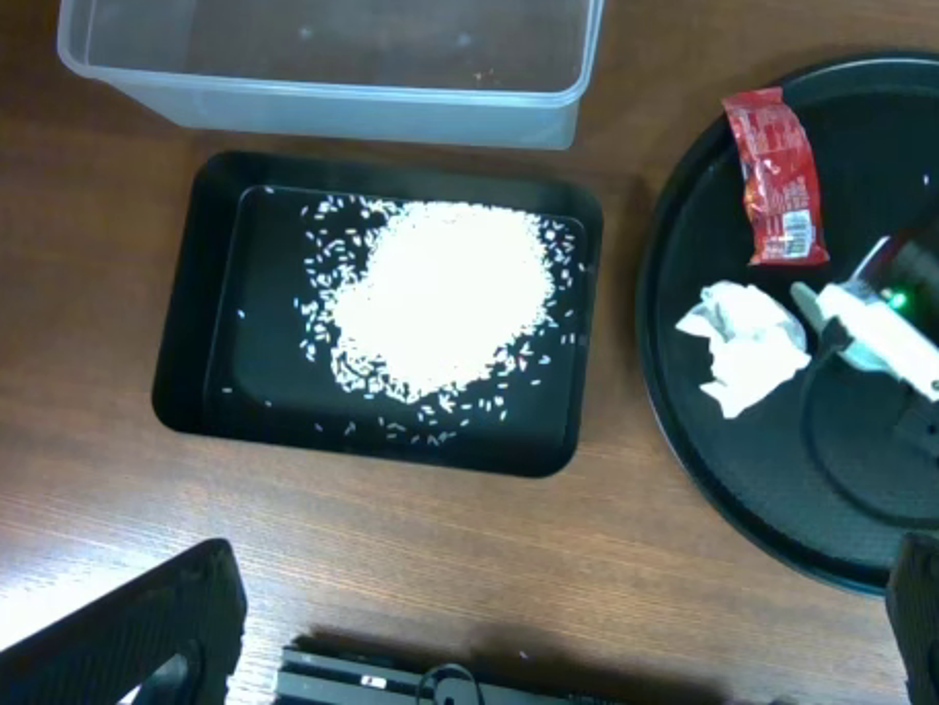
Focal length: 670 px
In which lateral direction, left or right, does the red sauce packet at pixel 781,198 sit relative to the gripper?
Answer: Right
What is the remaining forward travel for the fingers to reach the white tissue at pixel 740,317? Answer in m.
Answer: Approximately 0.320m
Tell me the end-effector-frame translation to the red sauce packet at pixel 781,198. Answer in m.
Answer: Right: 0.136m, down: 0.038m, forward: 0.356m
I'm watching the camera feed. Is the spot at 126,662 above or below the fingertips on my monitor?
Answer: Below
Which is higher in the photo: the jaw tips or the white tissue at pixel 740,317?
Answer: The white tissue at pixel 740,317
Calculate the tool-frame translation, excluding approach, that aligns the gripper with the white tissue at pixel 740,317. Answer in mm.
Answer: Right: 108mm, down: 106mm
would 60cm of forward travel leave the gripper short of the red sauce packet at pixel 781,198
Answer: No
